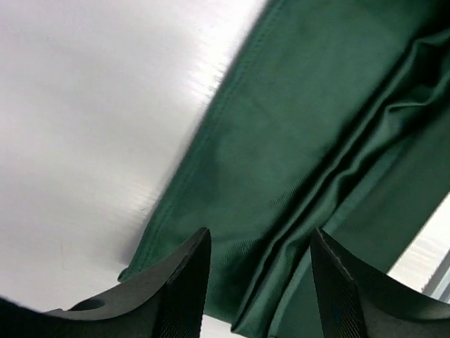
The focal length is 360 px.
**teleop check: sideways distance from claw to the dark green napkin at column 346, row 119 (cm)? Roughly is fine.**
5 cm to the right

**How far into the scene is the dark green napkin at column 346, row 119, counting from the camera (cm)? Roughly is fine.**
22 cm

